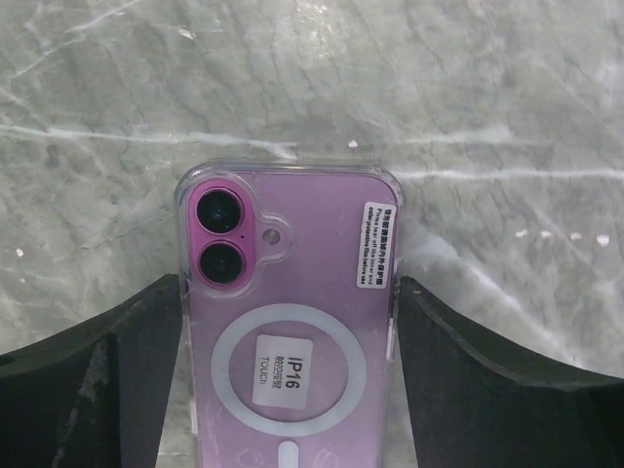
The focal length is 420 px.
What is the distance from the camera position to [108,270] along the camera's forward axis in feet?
0.503

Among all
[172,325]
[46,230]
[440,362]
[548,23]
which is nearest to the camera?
[440,362]

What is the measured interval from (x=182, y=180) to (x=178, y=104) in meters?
0.025

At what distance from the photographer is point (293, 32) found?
0.130 metres

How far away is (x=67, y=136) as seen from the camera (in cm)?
13.9

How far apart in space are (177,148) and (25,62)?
0.177 ft

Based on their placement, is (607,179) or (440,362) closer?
(440,362)

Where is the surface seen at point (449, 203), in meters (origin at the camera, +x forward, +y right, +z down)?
(0.146, 0.047, -0.011)

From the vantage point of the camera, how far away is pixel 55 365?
7.1cm

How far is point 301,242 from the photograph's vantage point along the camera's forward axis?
0.137m

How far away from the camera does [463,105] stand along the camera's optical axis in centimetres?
13.6

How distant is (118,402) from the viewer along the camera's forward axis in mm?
68

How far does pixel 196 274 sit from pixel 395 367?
7.7cm

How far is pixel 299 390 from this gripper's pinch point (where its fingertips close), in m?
0.037

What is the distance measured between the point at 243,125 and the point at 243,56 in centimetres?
2.1

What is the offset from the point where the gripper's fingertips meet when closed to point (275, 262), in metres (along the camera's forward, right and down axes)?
(-0.011, -0.004, -0.009)

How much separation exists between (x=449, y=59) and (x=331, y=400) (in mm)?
121

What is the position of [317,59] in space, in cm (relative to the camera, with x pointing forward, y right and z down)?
(13.2, 0.2, -5.4)

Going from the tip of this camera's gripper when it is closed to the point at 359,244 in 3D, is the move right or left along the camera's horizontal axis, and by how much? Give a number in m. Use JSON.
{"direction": "right", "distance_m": 0.023}

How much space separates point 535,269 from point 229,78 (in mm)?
125

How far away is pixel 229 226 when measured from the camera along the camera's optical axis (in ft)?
0.441

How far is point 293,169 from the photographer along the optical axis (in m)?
0.139

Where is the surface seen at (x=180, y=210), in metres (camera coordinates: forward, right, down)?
(0.144, -0.045, -0.008)

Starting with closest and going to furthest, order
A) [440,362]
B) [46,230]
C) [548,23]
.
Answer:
[440,362] < [548,23] < [46,230]

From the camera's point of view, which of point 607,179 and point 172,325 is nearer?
point 172,325

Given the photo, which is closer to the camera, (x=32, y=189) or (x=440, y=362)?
(x=440, y=362)

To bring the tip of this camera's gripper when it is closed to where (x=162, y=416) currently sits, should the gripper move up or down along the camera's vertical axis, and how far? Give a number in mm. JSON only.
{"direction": "down", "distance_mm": 21}
